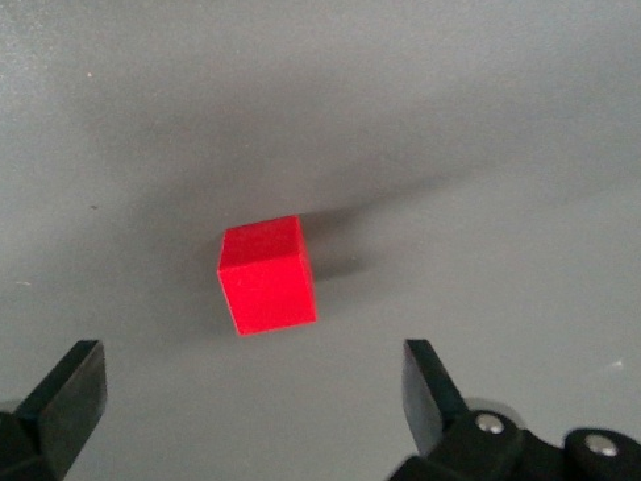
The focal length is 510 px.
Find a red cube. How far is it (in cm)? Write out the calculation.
Location: (263, 268)
Endpoints: (255, 224), (276, 329)
Size in pixels = √((276 - 255)² + (329 - 224)²) = 107 px
Physical size ≈ 4.8 cm
Distance from the camera = focal length × physical size / size in pixels = 510 × 4.8 / 107 = 22.9 cm
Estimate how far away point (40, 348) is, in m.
0.272
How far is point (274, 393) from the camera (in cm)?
28.5
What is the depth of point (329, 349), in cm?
27.3
